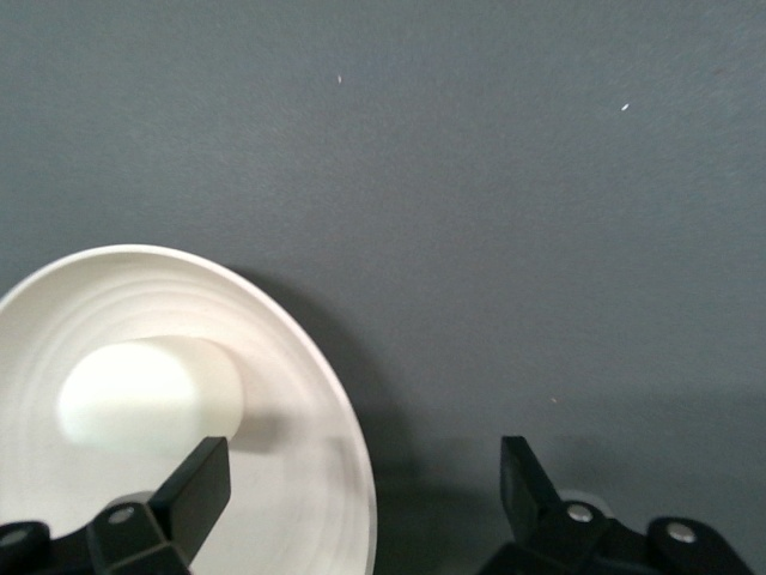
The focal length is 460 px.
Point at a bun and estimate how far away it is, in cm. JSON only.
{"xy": [144, 393], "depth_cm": 15.9}
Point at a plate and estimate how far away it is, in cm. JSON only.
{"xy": [299, 359], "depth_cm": 17.5}
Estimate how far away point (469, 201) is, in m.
0.177
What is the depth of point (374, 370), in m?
0.186
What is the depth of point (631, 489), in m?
0.168
